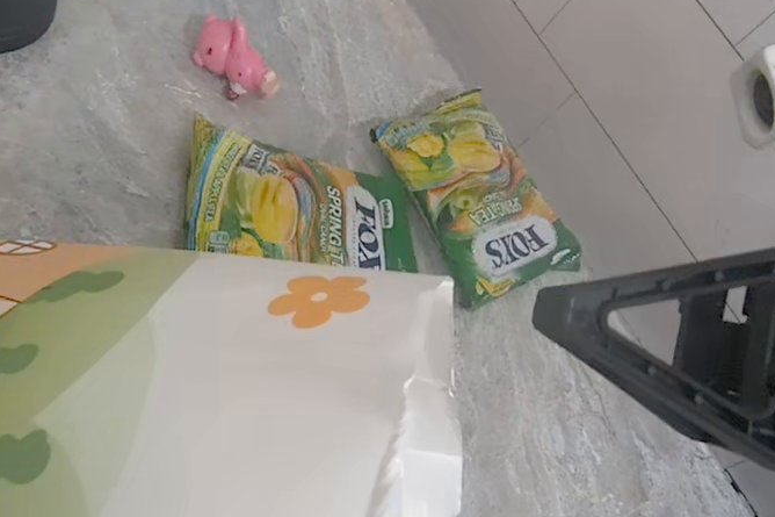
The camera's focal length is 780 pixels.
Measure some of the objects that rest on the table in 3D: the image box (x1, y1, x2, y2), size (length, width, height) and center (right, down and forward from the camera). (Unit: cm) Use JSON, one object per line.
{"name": "pink toy", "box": [193, 15, 281, 100], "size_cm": [6.3, 2.9, 2.0], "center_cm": [-11.1, -13.0, 55.6]}

